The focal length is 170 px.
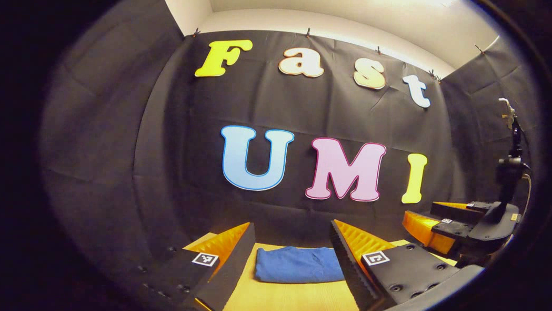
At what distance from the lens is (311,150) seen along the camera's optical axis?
69.7 centimetres

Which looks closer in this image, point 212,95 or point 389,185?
point 389,185

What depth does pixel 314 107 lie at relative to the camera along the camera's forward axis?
70.3cm

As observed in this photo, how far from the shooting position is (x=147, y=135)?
651mm

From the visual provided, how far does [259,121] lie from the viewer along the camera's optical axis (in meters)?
0.736

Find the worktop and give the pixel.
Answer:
[291, 304]

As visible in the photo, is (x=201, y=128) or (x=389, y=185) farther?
(x=201, y=128)

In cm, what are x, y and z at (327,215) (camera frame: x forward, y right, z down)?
(67.6, 22.3, 30.6)

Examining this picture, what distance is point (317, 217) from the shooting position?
26.94 inches

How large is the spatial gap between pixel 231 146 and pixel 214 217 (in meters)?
0.416

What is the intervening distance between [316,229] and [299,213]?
0.396 feet

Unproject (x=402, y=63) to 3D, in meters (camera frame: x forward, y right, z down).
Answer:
(0.626, 0.725, -0.609)

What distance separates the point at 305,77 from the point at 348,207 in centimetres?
70.9

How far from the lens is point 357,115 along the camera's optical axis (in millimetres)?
666

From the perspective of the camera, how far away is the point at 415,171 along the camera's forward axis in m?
0.602

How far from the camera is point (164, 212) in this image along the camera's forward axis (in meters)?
0.696

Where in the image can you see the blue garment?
[299,265]

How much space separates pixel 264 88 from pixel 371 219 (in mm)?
856
